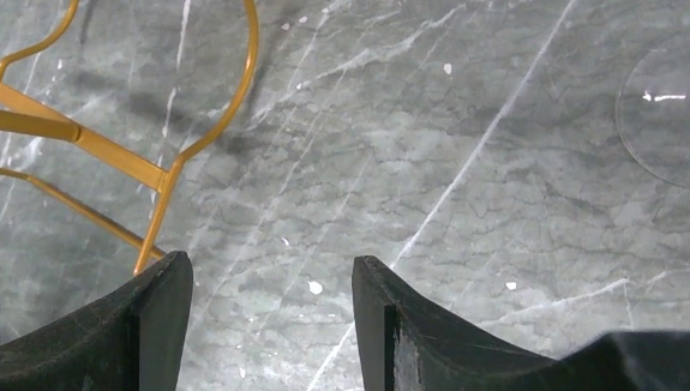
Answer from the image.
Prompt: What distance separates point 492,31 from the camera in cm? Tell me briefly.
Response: 25 centimetres from the camera.

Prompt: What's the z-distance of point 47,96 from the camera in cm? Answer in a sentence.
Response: It's roughly 34 centimetres from the lens.

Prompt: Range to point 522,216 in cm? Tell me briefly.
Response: Roughly 25 centimetres from the viewpoint.

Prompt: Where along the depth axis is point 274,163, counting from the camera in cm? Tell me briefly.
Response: Around 29 centimetres.

